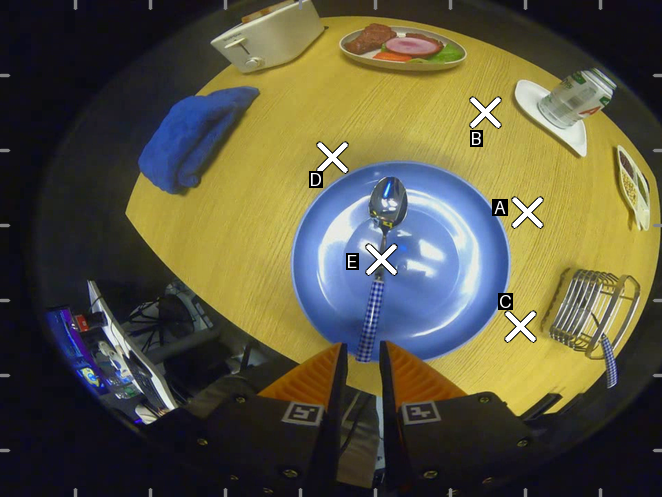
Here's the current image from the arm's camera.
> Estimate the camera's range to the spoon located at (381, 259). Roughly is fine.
The spoon located at (381, 259) sits about 0.20 m away.
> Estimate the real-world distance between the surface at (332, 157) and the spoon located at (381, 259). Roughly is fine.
Roughly 0.14 m.
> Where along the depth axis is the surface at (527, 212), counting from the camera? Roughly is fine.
It's about 0.17 m away.
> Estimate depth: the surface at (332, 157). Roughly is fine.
Estimated at 0.23 m.
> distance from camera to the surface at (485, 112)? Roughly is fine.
0.18 m.
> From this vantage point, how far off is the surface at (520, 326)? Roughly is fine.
The depth is 0.17 m.
